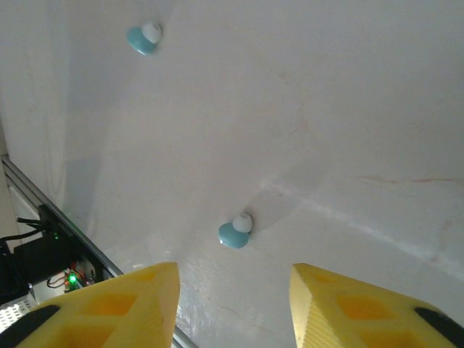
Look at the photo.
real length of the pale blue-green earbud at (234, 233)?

2.4 centimetres

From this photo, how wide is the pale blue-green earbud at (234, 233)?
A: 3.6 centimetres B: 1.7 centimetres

B

